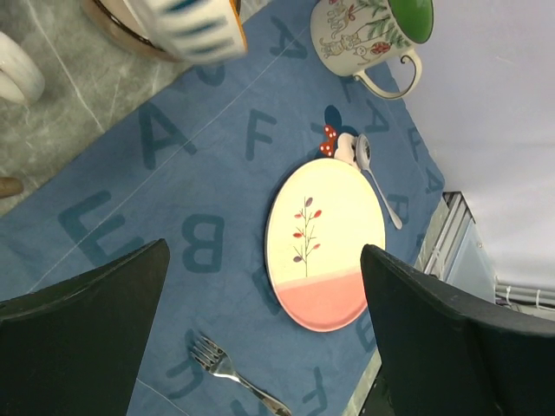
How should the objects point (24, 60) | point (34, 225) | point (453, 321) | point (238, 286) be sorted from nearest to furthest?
point (453, 321) → point (24, 60) → point (34, 225) → point (238, 286)

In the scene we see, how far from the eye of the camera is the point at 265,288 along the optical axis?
362mm

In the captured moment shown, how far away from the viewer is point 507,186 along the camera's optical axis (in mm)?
603

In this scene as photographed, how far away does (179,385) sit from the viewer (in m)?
0.299

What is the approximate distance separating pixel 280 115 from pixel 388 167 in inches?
8.42

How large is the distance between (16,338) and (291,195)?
330 millimetres

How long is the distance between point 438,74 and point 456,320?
0.539 metres

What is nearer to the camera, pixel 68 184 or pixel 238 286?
pixel 68 184

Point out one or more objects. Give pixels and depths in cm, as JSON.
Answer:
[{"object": "placemat", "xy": [173, 173], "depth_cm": 30.6}]

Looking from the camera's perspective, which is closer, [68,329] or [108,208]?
[68,329]

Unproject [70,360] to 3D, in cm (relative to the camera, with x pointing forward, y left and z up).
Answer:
(8.2, 5.0, -3.7)

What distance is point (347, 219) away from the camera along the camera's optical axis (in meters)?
0.443

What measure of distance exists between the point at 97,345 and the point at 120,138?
0.225 m

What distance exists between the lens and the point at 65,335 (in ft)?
0.261

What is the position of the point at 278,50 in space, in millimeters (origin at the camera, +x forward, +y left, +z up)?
(389, -3, 184)

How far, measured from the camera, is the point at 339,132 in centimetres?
44.6

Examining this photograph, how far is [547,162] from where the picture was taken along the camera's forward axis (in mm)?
531

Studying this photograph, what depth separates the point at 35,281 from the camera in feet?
0.787
